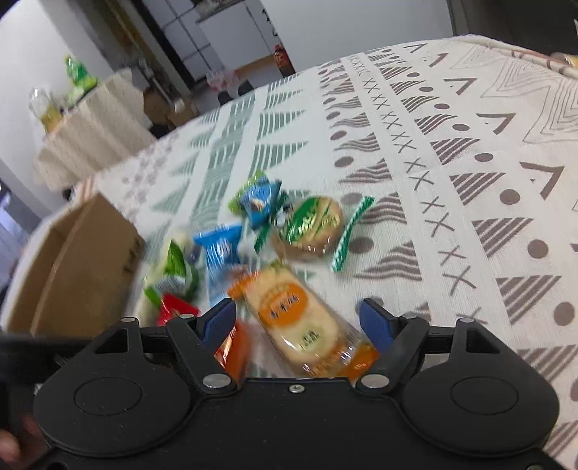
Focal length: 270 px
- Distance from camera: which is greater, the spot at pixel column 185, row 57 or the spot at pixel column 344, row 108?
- It would be the spot at pixel column 185, row 57.
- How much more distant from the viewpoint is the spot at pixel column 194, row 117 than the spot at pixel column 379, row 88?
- 151.5 cm farther.
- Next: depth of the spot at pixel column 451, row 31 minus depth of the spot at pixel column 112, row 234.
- The spot at pixel column 451, row 31 sits 65.9 cm further back.
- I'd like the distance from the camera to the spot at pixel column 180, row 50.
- 232.4 cm or so.
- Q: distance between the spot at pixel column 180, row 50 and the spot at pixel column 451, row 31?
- That's roughly 277.0 cm.
